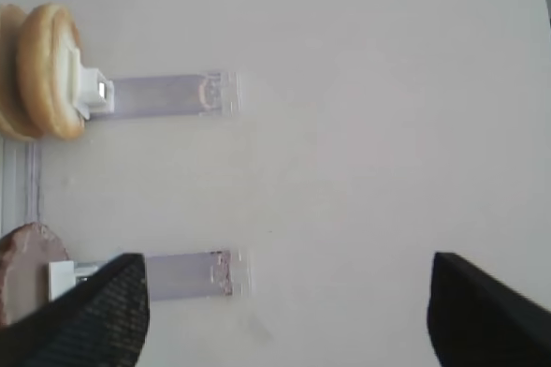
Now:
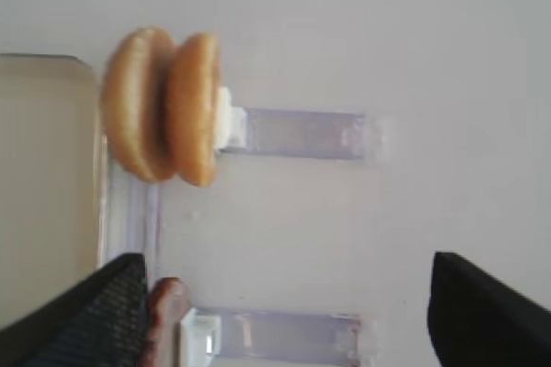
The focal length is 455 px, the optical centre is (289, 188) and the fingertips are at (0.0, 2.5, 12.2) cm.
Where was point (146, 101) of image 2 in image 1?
out of view
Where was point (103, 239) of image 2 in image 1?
out of view
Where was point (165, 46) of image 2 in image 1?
[17, 16]
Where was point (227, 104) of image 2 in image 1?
[80, 65]
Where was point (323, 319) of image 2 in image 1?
[197, 256]
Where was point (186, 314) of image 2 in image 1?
[60, 261]
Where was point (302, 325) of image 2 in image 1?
[178, 264]
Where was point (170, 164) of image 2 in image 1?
[28, 120]
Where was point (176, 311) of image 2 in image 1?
[42, 252]
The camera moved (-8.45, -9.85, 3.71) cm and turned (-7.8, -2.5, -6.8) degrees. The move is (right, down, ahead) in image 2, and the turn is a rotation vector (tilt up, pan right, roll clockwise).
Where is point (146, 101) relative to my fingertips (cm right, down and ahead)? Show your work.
Same point in image 1: out of view, so can't triangulate
Depth by eye ≈ 24.7 cm
Right of the camera = (x − centre x) × depth / focal length = (146 − 289) × 24.7 / 455 = -7.8 cm
Down from the camera = (y − centre y) × depth / focal length = (101 − 188) × 24.7 / 455 = -4.7 cm
Offset = (right, down, depth) − fingertips = (-7.8, -4.7, 24.7) − (0.0, 2.5, 12.2) = (-7.8, -7.2, 12.5) cm
Would closing now pinch that exact spot? no
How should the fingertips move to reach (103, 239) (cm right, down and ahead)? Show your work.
Same point in image 1: out of view, so can't triangulate
Depth by eye ≈ 33.5 cm
Right of the camera = (x − centre x) × depth / focal length = (103 − 289) × 33.5 / 455 = -13.7 cm
Down from the camera = (y − centre y) × depth / focal length = (239 − 188) × 33.5 / 455 = 3.8 cm
Offset = (right, down, depth) − fingertips = (-13.7, 3.8, 33.5) − (0.0, 2.5, 12.2) = (-13.7, 1.3, 21.3) cm
Would closing now pinch that exact spot? no
